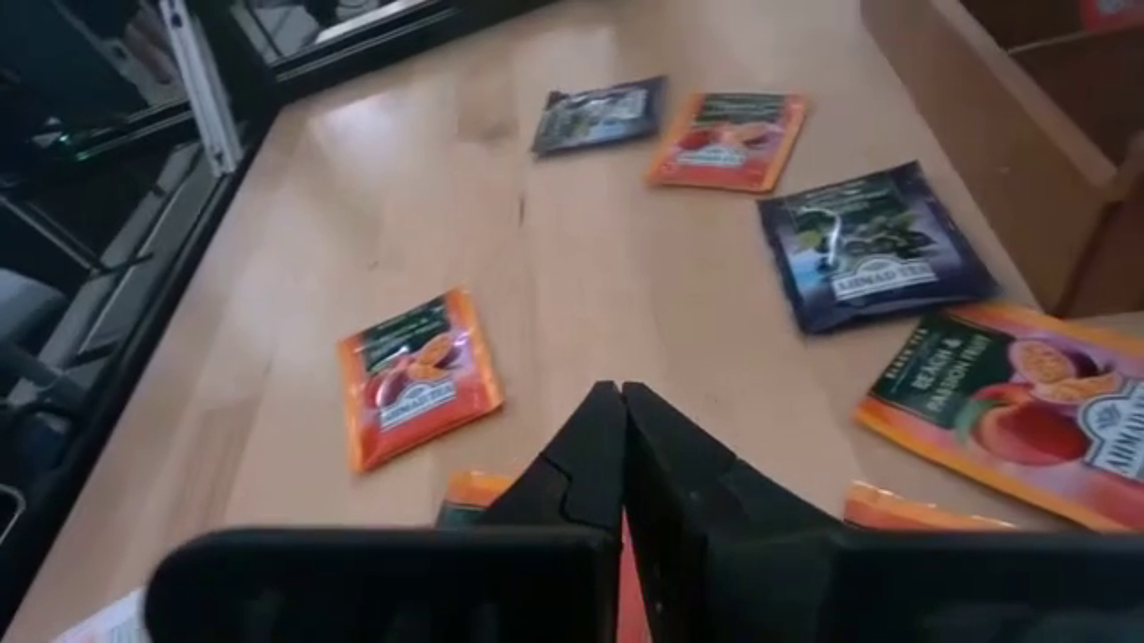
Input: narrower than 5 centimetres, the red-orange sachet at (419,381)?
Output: No.
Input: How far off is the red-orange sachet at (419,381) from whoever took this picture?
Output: Approximately 24.4 centimetres.
